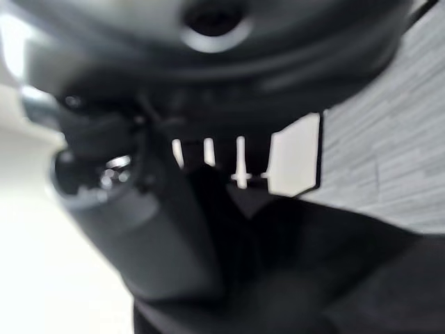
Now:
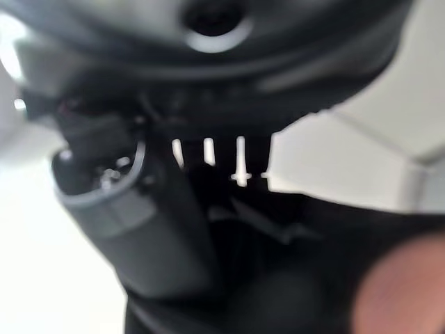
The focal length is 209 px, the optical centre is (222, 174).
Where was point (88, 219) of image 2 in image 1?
on the gripper
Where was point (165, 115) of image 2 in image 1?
on the gripper
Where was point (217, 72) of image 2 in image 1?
on the gripper
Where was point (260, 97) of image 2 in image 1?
on the gripper
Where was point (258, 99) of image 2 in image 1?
on the gripper
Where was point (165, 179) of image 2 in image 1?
on the gripper
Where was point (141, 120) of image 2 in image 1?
on the gripper
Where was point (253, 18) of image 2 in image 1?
on the gripper
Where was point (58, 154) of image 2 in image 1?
on the gripper
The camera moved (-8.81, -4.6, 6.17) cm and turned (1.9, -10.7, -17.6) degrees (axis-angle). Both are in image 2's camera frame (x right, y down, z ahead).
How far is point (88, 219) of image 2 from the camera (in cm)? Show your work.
Same point in image 1: it moves with the camera, so can't triangulate
Depth ≈ 6.8 cm
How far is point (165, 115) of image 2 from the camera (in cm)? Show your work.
Same point in image 1: it moves with the camera, so can't triangulate
Depth ≈ 6.3 cm
